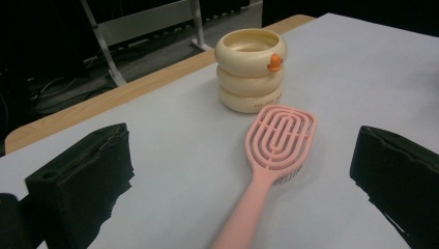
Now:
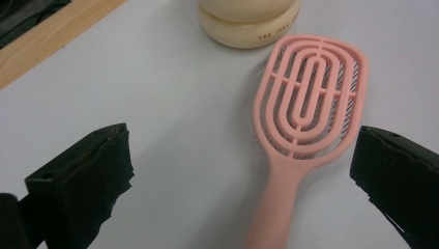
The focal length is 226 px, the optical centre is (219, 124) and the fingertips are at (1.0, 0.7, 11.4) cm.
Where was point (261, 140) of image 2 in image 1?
[249, 158]
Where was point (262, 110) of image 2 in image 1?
[251, 141]
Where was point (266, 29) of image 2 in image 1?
[259, 101]
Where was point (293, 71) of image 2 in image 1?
[272, 122]
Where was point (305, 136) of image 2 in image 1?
[277, 156]
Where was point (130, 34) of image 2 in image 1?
[172, 99]
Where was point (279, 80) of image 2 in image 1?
[263, 125]
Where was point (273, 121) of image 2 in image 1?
[257, 147]
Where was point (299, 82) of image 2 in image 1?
[275, 128]
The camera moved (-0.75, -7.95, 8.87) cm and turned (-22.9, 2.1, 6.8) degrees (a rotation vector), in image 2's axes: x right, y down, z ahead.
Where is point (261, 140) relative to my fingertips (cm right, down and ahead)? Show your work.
Match in image 1: (249, 158)
Lens distortion: small
Without the rotation = (249, 158) rotated by (22.9, -2.1, -6.8) degrees = (240, 63)
Shift in y = 63 - 140 = -77 px
Pixels from centre = 63 - 124 = -61 px
Depth = (focal length * move down - pixels from centre * move ahead) / shift = (226 * (-7.95) - (-61) * 8.87) / (-77) = (-1796.7 - (-541.07)) / (-77) = -1255.63 / (-77) = 16.3 cm
Right of the camera = (x - centre x) * depth / focal length = (261 - 219) * 16.3 / 226 = 3.0 cm
Down from the camera = (y - centre y) * depth / focal length = (140 - 124) * 16.3 / 226 = 1.2 cm
Offset = (right, down, depth) - fingertips = (3.0, 1.2, 16.3) - (1.0, 0.7, 11.4) = (2.0, 0.5, 4.9) cm
Between the fingers? no
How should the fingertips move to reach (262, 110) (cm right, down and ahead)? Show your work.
Match in image 1: (251, 141)
Lens distortion: small
Without the rotation = (251, 141) rotated by (22.9, -2.1, -6.8) degrees = (240, 45)
Shift in y = 45 - 110 = -65 px
Pixels from centre = 45 - 124 = -79 px
Depth = (focal length * move down - pixels from centre * move ahead) / shift = (226 * (-7.95) - (-79) * 8.87) / (-65) = (-1796.7 - (-700.73)) / (-65) = -1095.97 / (-65) = 16.9 cm
Right of the camera = (x - centre x) * depth / focal length = (262 - 219) * 16.9 / 226 = 3.2 cm
Down from the camera = (y - centre y) * depth / focal length = (110 - 124) * 16.9 / 226 = -1.0 cm
Offset = (right, down, depth) - fingertips = (3.2, -1.0, 16.9) - (1.0, 0.7, 11.4) = (2.2, -1.7, 5.5) cm
Between the fingers? no
